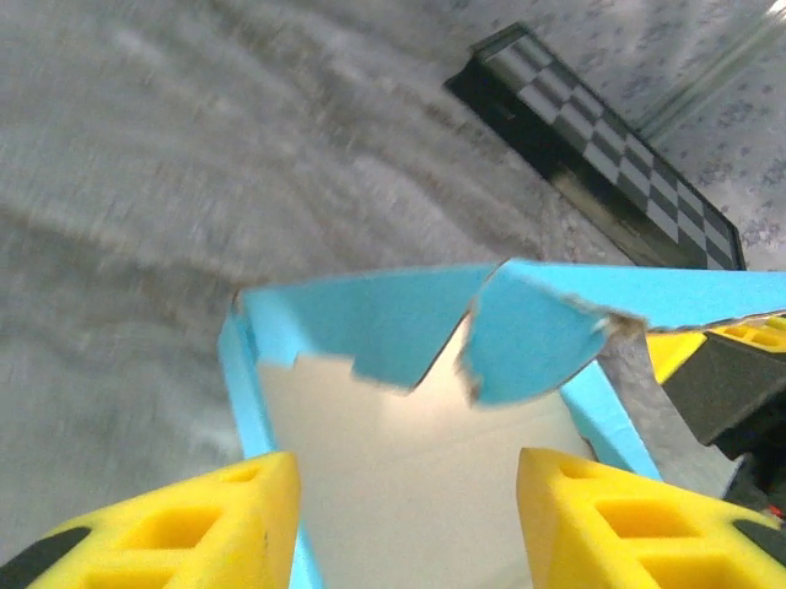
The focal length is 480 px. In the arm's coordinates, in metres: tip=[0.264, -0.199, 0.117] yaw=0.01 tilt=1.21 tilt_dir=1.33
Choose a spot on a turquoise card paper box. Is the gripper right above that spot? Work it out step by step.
Turquoise card paper box: at (538, 319)
Where the gripper would land: (239, 563)
Offset right in the picture ≈ 0.001 m
Offset up in the picture ≈ 0.014 m
Picture right, in the arm's axes = (cos(yaw), sin(yaw)) = (cos(0.01), sin(0.01)) = (1.000, 0.010)
Picture up, in the arm's axes = (-sin(yaw), cos(yaw)) = (-0.010, 1.000)
Move = offset right * picture right + offset up * picture up = 0.001 * (1.000, 0.010) + 0.014 * (-0.010, 1.000) = (0.001, 0.014) m
Goal = tip + move = (0.264, -0.199) + (0.001, 0.014) = (0.265, -0.185) m
Distance to move = sqrt(0.001^2 + 0.014^2) = 0.014 m
Lined up (within 0.02 m)? 0.014 < 0.02, so yes
